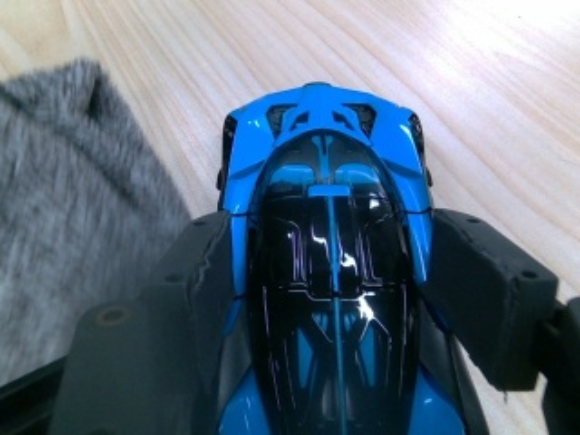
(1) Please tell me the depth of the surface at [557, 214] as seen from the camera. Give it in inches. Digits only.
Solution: 5.5
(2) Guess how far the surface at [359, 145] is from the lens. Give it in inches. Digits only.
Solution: 5.0
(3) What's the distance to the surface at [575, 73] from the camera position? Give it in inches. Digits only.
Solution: 6.9
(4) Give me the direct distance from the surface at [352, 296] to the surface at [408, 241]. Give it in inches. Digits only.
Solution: 1.0
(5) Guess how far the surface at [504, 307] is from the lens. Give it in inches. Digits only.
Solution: 2.5
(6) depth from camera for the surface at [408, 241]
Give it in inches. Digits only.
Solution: 4.2
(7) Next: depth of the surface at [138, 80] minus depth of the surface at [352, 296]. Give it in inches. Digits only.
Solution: 3.4
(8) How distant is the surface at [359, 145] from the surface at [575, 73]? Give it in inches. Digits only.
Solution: 4.9
